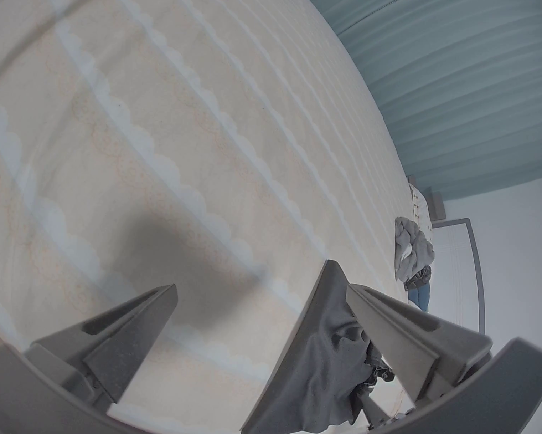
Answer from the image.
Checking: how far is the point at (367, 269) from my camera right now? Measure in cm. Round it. 34 centimetres
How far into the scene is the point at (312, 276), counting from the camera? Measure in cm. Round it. 21 centimetres
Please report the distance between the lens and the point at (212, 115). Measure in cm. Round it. 15 centimetres
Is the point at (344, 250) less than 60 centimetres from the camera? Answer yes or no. Yes
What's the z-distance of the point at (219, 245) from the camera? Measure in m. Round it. 0.14 metres
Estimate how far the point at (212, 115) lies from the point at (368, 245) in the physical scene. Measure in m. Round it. 0.36 metres
